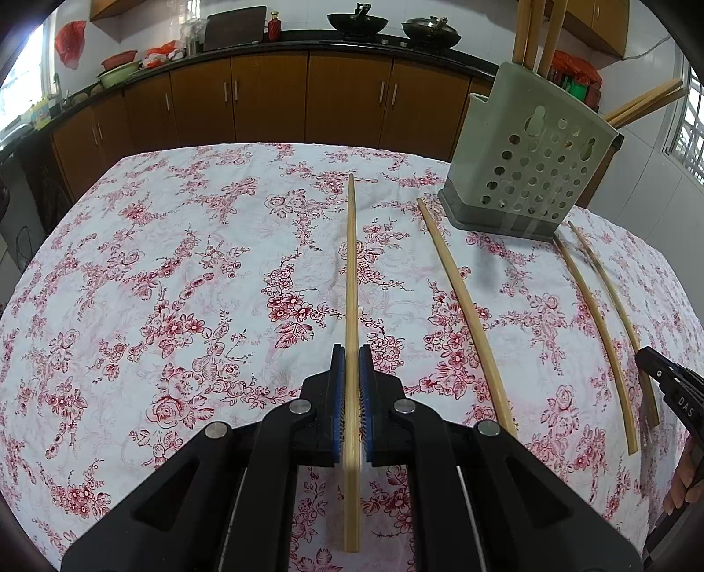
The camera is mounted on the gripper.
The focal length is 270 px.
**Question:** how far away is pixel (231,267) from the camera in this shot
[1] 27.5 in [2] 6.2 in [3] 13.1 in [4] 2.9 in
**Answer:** [2]

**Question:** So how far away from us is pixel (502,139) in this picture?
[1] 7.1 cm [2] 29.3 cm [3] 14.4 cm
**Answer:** [3]

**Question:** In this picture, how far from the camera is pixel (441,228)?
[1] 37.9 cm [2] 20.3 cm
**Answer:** [2]

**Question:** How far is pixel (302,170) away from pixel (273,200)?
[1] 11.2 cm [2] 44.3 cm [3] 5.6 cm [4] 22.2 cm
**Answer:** [3]

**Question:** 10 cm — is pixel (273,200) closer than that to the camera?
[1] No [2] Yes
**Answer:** [1]

